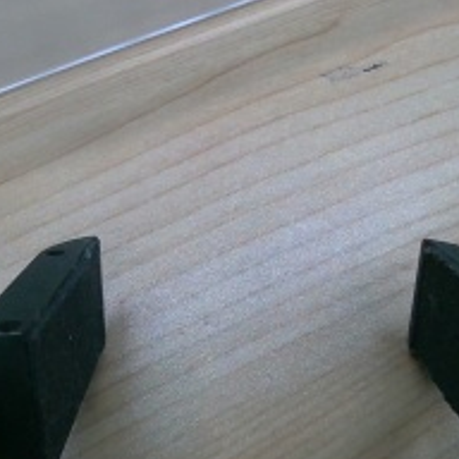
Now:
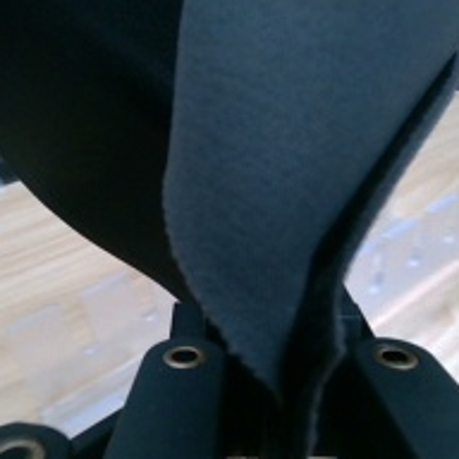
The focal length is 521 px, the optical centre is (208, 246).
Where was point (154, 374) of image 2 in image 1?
on the gripper
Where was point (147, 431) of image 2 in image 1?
on the gripper
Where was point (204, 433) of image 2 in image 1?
on the gripper
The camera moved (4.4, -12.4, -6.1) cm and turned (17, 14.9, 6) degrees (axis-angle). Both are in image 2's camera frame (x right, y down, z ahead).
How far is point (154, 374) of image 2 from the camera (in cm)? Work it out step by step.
Same point in image 1: it moves with the camera, so can't triangulate
Depth by eye ≈ 7.4 cm
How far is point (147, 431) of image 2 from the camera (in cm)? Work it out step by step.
Same point in image 1: it moves with the camera, so can't triangulate
Depth by eye ≈ 6.2 cm
